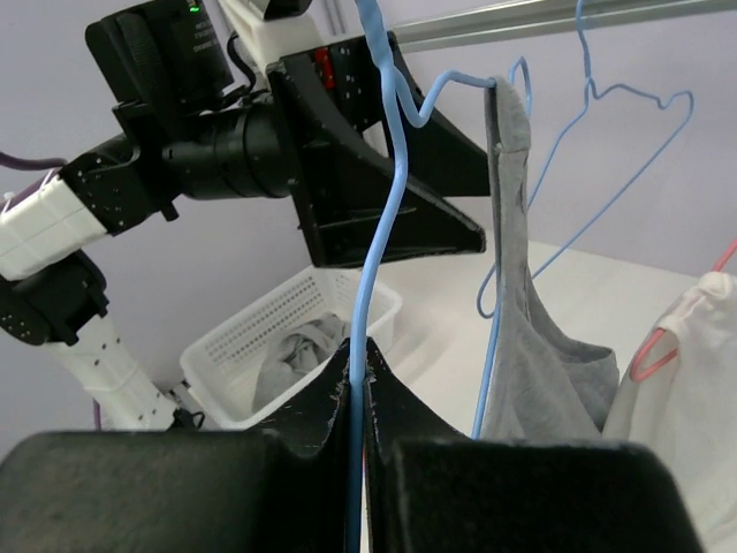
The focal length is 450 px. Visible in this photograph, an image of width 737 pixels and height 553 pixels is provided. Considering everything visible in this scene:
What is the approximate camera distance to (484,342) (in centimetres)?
77.5

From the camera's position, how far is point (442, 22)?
467 millimetres

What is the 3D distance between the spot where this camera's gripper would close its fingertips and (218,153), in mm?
165

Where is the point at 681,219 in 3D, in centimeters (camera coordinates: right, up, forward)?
(51.0, 9.9, 72.7)

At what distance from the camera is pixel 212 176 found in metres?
0.270

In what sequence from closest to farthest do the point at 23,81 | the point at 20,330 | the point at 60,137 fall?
the point at 20,330 → the point at 23,81 → the point at 60,137

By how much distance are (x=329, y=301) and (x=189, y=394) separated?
0.333 m

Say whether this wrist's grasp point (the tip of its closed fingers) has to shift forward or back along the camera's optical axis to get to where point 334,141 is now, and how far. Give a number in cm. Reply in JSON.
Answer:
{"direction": "forward", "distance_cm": 5.0}

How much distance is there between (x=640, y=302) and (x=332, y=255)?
71.2cm

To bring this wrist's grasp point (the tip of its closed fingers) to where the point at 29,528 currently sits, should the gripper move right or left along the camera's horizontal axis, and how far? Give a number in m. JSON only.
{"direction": "left", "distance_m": 0.019}

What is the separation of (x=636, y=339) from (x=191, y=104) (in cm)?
70.4

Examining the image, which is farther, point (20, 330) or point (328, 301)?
point (328, 301)

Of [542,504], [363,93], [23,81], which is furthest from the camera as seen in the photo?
[23,81]

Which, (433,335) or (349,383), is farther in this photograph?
(433,335)

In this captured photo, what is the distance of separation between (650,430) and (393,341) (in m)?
0.528

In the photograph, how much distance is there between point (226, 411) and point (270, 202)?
0.486 metres

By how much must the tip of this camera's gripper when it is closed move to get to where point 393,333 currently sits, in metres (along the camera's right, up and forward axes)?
(0.047, -0.072, 0.638)

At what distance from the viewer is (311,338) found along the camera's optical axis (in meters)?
0.772

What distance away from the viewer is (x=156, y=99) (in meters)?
0.247

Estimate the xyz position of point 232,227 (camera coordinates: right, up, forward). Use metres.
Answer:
(-0.287, 0.111, 0.950)

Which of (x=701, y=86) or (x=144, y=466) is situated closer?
(x=144, y=466)

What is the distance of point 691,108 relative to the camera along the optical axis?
0.628 meters

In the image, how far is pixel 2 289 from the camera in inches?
16.40

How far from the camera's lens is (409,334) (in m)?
0.843

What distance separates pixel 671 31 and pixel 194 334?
968 millimetres

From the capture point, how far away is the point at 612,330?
28.41 inches

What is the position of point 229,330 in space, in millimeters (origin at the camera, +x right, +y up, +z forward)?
(-260, -93, 845)
